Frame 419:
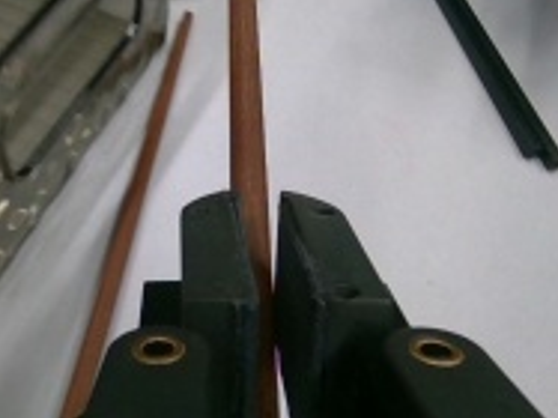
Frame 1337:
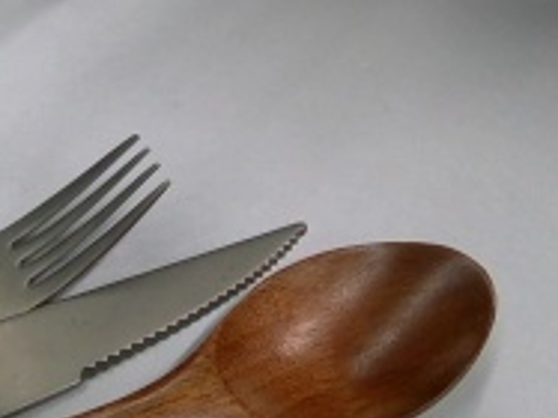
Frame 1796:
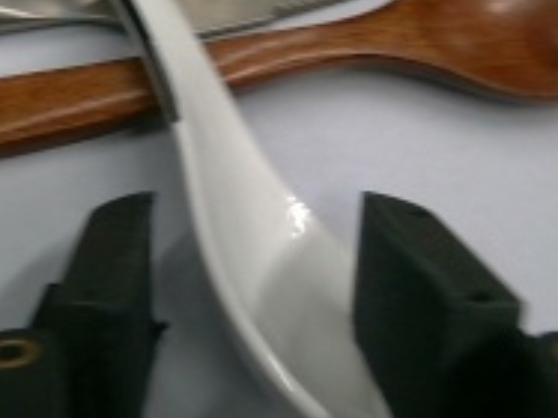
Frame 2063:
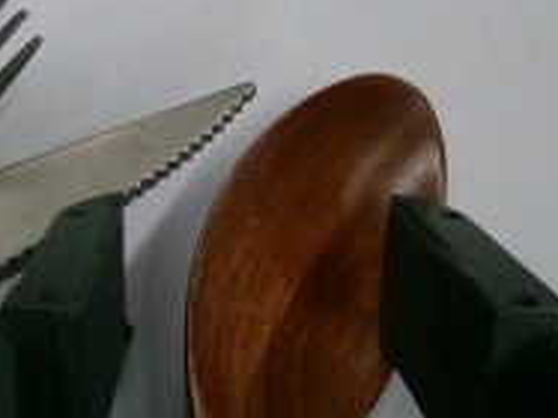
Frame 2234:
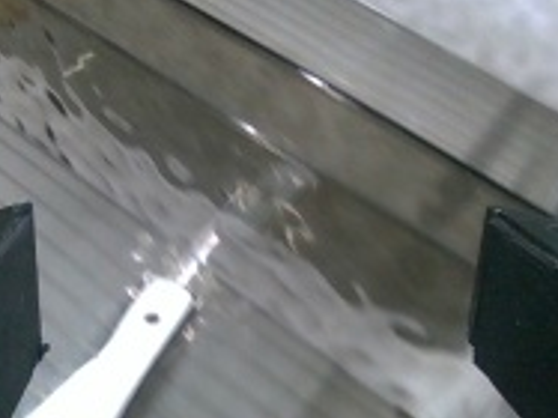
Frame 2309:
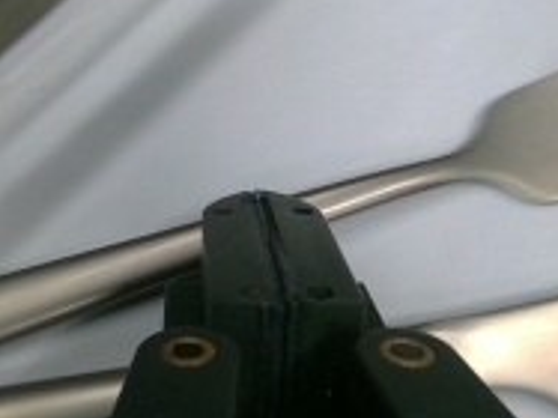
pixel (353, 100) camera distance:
4.9 inches
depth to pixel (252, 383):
3.1 inches
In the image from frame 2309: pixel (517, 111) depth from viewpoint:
4.9 inches
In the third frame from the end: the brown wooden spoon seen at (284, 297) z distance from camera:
3.3 inches
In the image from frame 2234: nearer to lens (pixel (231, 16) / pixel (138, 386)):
pixel (138, 386)
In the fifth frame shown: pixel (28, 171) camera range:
9.2 inches
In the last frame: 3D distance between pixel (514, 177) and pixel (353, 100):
1.3 inches
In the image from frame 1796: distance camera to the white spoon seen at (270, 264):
3.8 inches
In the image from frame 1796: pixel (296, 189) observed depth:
4.7 inches
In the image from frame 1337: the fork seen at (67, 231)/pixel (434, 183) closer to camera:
the fork seen at (67, 231)
